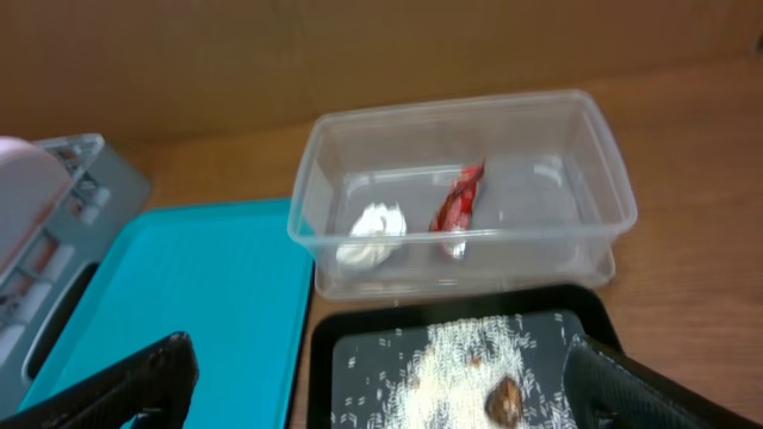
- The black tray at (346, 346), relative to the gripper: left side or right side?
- Left.
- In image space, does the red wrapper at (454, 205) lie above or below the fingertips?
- Above.
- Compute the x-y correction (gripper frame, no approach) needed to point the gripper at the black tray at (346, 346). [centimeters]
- Left 3.5cm; down 22.1cm.
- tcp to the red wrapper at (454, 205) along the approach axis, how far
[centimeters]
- 35.1cm.
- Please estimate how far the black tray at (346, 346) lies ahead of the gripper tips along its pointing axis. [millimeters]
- 235mm.
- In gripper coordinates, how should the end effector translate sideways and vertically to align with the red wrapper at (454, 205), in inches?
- Right 3.5in; down 4.4in.
